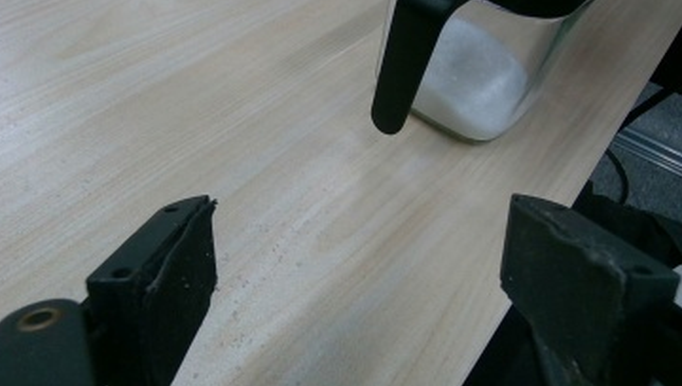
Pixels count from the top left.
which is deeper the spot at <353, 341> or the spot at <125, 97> the spot at <125, 97>
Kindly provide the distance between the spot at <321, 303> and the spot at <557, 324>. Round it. ~8 centimeters
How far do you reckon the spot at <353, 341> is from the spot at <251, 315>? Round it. ~4 centimeters
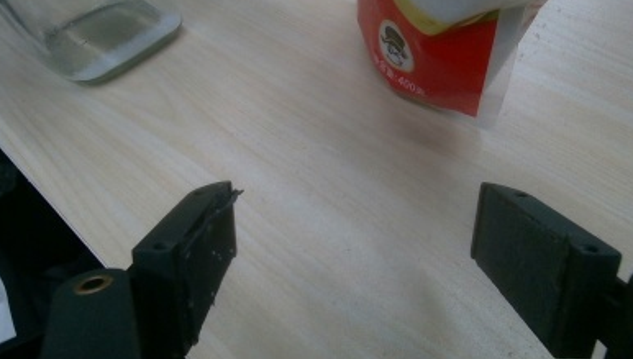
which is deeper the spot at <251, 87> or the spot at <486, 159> the spot at <251, 87>
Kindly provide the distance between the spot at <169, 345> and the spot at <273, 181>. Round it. ~9 centimeters
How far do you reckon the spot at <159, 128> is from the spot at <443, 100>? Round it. ~13 centimeters
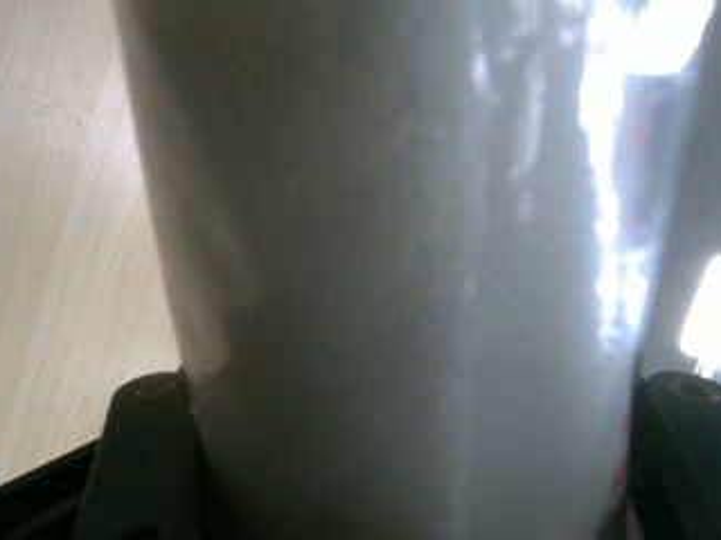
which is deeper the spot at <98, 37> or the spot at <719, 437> the spot at <98, 37>
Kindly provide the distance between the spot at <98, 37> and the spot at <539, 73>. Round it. ~23 centimeters
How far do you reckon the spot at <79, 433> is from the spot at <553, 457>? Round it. ~33 centimeters
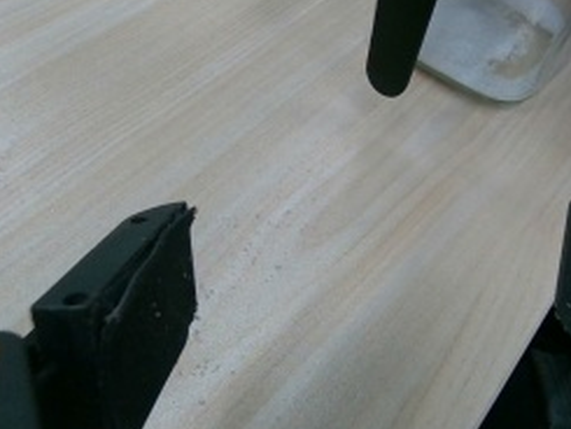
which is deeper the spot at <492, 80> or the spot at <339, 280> the spot at <492, 80>
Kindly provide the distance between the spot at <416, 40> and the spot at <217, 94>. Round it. ~8 centimeters
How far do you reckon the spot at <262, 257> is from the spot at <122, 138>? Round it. ~7 centimeters
